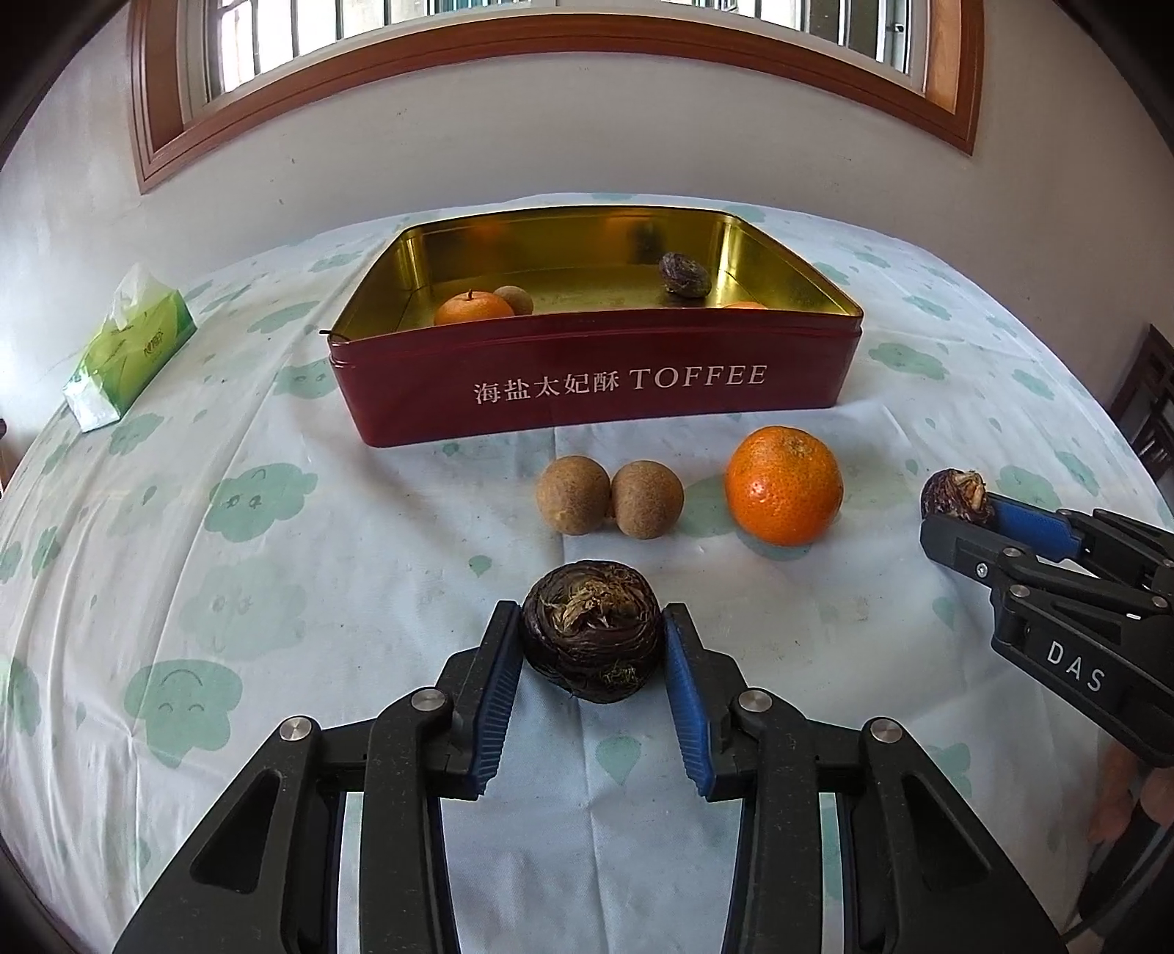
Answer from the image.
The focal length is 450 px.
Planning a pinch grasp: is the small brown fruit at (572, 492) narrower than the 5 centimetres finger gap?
yes
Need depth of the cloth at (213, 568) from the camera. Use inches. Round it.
5
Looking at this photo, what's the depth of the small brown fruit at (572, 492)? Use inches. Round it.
5
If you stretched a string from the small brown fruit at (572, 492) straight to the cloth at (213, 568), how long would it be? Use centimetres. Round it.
15
